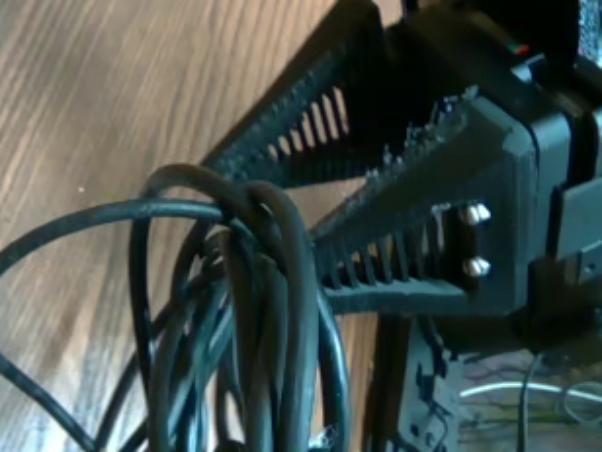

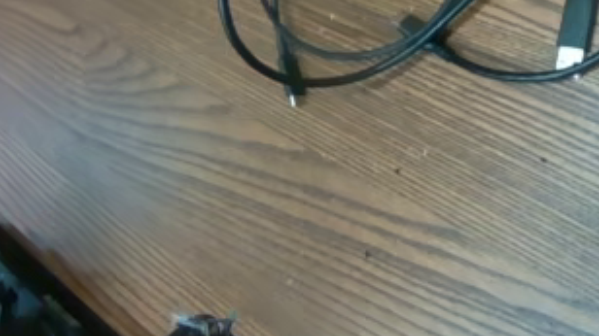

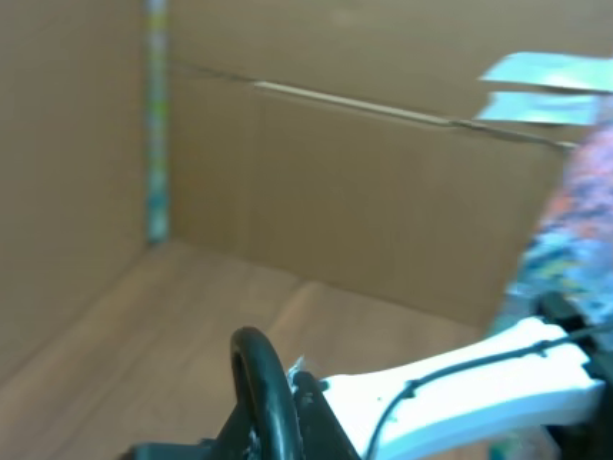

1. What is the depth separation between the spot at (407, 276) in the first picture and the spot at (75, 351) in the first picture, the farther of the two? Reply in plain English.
Around 7.7 cm, I think.
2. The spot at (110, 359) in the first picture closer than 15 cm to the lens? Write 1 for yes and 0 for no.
0
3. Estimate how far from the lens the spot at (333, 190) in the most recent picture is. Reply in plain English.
About 100.6 cm from the camera.
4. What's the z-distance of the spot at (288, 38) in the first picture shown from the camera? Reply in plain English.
Looks like 42.2 cm.
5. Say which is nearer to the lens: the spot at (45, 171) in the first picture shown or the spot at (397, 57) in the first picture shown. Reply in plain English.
It looks like the spot at (397, 57) in the first picture shown is nearer.
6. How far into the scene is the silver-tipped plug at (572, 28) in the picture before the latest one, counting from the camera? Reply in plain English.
Close to 26.6 cm.
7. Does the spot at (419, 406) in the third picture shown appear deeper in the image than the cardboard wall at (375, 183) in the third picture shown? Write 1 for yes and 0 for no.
0
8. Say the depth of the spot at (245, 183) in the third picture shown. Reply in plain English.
105.9 cm from the camera.
